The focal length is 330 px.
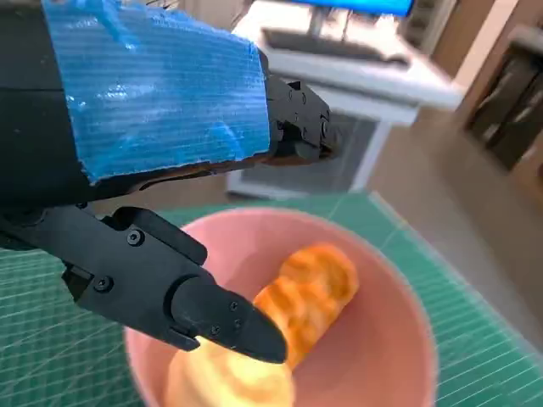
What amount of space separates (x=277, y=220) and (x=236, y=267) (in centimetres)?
5.2

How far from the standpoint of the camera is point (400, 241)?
18.17 inches

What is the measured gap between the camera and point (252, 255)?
0.28 metres

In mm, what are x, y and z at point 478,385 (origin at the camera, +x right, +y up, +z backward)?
(193, -167, -305)

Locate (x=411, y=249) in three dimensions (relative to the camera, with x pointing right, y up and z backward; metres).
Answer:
(0.191, -0.060, -0.451)

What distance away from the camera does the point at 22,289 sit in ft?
0.96

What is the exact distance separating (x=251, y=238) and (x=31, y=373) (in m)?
0.19

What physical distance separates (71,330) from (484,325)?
414mm

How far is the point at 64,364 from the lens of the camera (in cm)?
25.0

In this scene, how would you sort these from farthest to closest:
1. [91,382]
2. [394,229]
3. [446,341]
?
1. [394,229]
2. [446,341]
3. [91,382]

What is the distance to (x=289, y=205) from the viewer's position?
477 millimetres

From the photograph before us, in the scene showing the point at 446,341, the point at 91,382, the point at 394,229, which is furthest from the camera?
the point at 394,229

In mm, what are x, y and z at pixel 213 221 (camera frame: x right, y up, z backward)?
(-44, -12, -256)

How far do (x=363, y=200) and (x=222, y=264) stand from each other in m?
0.33

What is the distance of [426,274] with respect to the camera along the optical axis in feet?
1.36

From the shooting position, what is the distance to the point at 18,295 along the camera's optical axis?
11.27 inches

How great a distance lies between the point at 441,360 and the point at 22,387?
1.153 ft

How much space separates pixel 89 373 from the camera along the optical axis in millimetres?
250

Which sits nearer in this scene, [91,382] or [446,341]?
[91,382]

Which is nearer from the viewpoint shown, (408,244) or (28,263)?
(28,263)

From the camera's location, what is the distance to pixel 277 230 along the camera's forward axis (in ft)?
0.91

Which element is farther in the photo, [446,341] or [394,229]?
[394,229]

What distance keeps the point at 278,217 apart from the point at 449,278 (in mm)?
274
